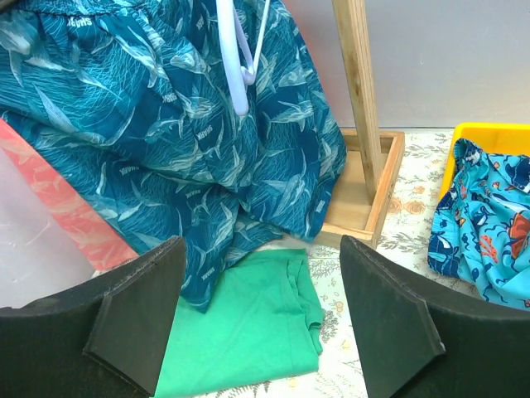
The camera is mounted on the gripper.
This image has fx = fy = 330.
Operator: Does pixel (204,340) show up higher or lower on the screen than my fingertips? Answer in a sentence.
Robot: Pixel (204,340) is lower in the photo.
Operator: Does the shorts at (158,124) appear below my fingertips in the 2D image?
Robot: No.
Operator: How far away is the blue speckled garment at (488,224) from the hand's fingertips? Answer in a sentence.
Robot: The blue speckled garment sits 15.3 inches from the gripper's fingertips.
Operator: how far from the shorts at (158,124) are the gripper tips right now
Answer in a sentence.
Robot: The shorts are located 11.4 inches from the end effector's fingertips.
